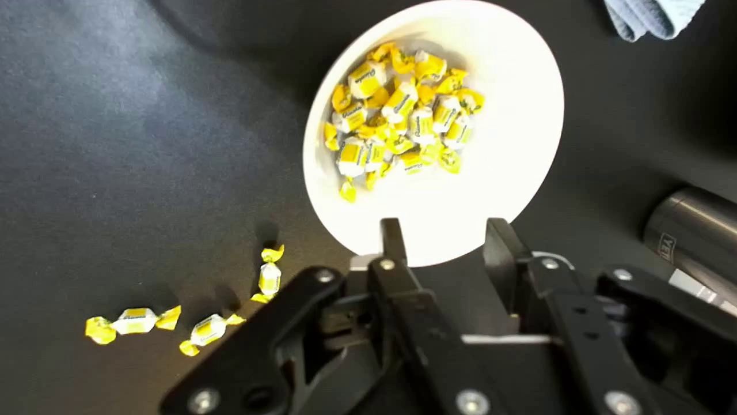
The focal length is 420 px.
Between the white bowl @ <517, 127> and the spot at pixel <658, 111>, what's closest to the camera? white bowl @ <517, 127>
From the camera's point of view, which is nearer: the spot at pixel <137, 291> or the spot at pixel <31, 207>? spot at pixel <31, 207>
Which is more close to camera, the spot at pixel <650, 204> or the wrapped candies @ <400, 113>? wrapped candies @ <400, 113>
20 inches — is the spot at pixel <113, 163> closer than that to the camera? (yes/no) Yes
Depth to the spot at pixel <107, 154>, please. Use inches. 10.2
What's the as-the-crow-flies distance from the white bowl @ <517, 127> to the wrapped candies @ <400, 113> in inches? 3.1
